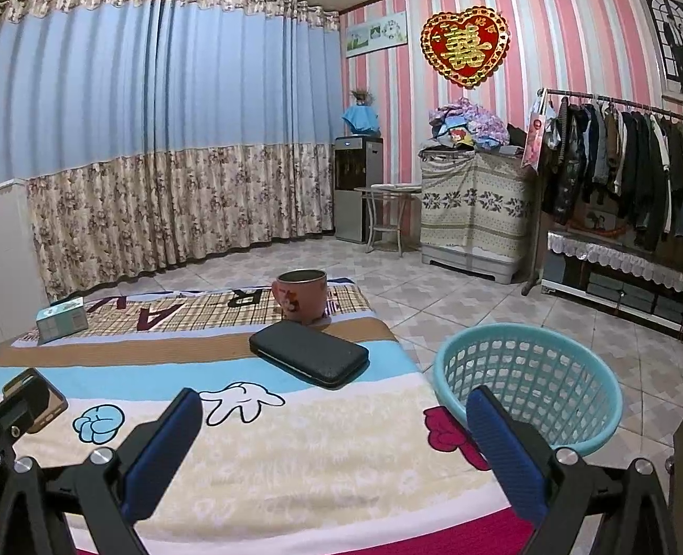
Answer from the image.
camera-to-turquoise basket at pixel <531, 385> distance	0.42 metres
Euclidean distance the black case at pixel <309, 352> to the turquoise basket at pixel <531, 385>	0.35 metres
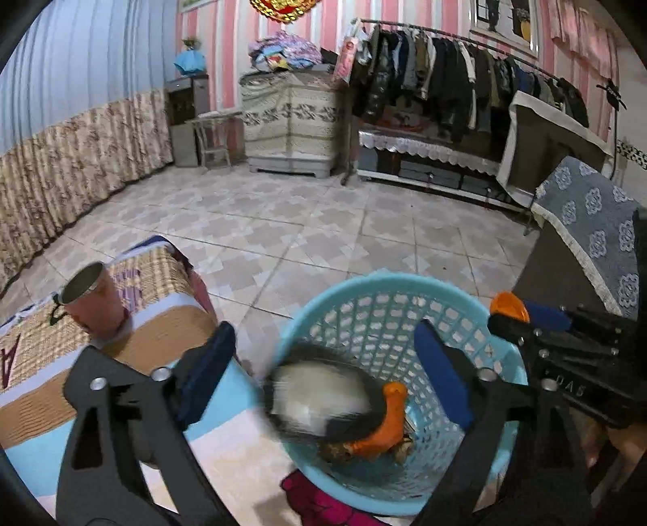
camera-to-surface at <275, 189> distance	1.76 metres
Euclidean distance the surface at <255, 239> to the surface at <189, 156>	1.83 metres
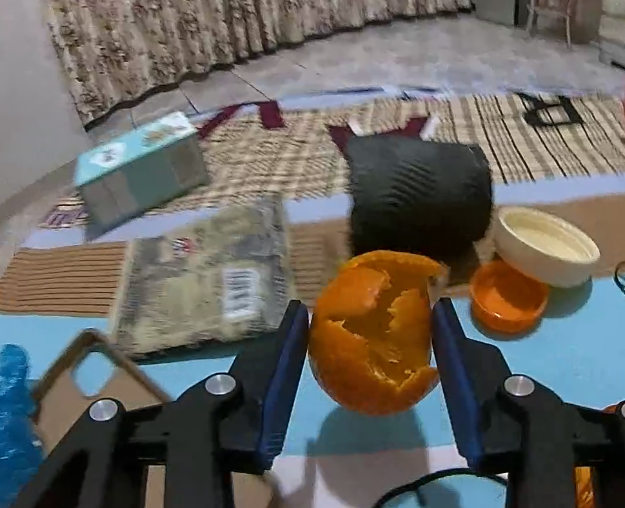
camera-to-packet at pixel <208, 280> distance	0.22 metres
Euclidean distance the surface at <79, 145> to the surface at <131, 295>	1.59 metres
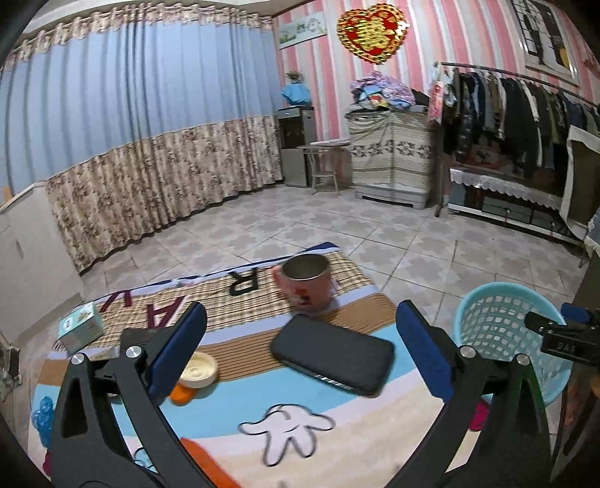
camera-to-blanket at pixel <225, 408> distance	0.21 metres
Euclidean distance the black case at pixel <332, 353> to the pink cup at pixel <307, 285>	0.10 metres
